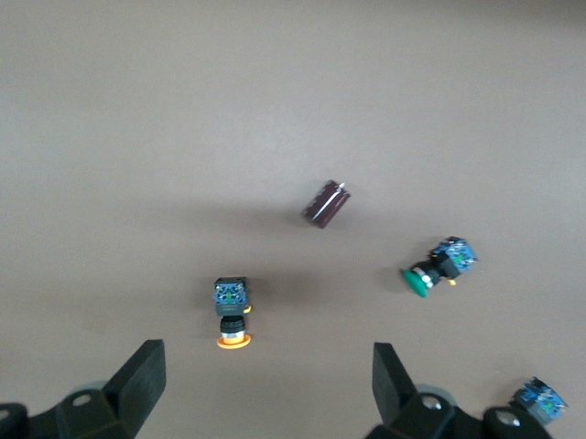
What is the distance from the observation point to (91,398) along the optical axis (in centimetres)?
10.8

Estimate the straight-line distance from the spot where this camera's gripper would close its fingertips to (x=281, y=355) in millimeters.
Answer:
298

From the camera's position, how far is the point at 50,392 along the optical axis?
0.44 m

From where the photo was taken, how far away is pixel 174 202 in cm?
41.7

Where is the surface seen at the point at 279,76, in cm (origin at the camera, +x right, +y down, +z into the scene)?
(-1.8, -16.5, 40.1)

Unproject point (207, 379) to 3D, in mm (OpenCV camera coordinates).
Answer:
(-111, 199, 444)

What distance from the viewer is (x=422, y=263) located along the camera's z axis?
42.2 centimetres

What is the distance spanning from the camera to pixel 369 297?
433mm

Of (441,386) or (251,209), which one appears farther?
(441,386)

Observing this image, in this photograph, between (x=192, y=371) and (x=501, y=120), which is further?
(x=192, y=371)

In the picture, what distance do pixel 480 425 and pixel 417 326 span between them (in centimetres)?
35.9

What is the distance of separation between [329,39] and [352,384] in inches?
16.39

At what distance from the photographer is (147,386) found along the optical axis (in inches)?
5.23

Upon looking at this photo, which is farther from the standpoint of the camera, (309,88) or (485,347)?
(485,347)

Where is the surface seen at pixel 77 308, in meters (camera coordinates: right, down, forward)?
(-0.267, 0.108, 0.431)

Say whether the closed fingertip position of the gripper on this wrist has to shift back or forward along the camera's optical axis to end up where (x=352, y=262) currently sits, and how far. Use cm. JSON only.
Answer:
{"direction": "forward", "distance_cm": 26.4}

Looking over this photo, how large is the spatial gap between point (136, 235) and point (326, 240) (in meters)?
0.23

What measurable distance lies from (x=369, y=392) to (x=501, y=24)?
0.47m

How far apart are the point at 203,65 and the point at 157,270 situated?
246 mm

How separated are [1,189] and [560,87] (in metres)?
0.66

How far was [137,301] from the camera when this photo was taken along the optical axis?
431 mm

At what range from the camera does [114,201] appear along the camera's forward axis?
16.38 inches

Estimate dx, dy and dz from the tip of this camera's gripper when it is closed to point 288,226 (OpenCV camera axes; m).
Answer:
(0.003, -0.053, 0.258)

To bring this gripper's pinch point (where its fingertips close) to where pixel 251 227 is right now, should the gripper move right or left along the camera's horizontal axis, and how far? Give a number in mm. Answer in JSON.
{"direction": "left", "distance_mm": 41}

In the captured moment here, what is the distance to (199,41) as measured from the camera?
0.40 metres
